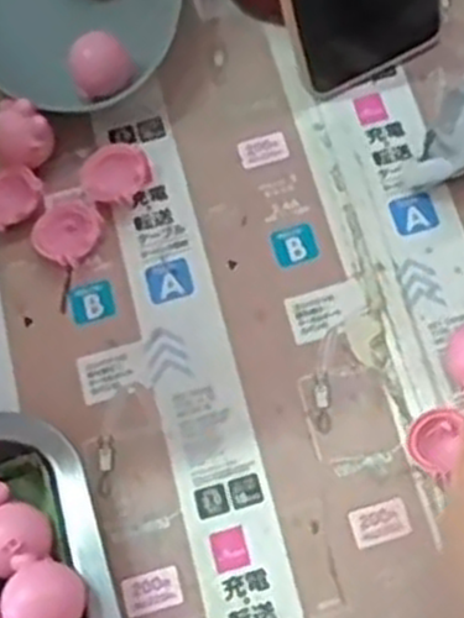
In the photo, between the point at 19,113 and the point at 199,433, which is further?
the point at 19,113

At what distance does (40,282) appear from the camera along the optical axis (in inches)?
17.67

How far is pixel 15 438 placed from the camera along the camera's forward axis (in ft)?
1.31

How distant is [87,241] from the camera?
442mm

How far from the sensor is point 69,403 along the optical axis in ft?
1.38

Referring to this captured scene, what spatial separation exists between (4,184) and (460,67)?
8.88 inches

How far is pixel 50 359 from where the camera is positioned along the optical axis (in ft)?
1.42

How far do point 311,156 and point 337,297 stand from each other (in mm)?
76

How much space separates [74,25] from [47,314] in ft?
0.54

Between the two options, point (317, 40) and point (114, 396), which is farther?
point (317, 40)

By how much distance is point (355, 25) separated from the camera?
0.50 metres

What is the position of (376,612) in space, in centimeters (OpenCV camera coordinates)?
(5.7, 12.0, 36.3)

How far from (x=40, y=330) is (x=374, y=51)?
8.74 inches

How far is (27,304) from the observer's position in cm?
44.6

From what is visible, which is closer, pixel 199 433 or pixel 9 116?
pixel 199 433

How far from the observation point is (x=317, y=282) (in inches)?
16.89

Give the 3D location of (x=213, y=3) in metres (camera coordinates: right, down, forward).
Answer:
(-0.008, -0.158, 0.506)

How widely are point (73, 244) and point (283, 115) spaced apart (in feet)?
0.39

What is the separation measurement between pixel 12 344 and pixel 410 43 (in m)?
0.25

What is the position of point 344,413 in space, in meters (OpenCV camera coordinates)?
(0.048, 0.045, 0.401)

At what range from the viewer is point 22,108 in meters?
0.46
